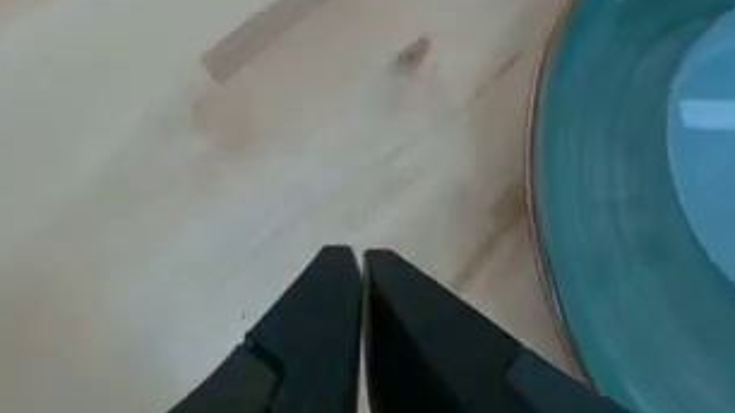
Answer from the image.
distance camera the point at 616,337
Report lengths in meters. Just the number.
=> 0.29
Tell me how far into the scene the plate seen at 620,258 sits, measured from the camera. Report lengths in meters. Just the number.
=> 0.30
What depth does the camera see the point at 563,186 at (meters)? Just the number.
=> 0.29
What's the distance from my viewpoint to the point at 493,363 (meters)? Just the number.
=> 0.07
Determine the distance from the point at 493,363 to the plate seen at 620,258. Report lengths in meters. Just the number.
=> 0.24
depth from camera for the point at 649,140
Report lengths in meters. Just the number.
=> 0.32
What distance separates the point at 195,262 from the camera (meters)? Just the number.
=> 0.24
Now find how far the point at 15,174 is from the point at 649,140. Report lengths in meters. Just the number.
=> 0.24
